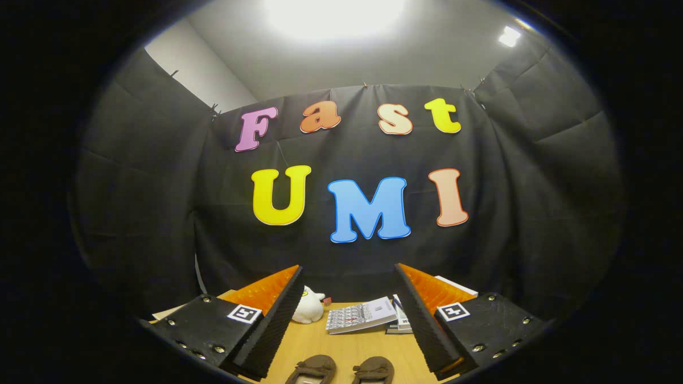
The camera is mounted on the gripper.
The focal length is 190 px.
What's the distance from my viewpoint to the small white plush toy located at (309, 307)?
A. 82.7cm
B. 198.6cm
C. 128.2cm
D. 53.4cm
D
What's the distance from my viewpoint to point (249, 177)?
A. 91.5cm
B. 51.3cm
A
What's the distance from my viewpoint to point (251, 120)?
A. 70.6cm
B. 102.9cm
B
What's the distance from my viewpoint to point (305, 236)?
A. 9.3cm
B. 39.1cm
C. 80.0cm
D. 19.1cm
C
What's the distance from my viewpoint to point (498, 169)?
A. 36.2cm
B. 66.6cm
B
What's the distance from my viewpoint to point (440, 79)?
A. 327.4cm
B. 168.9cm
B
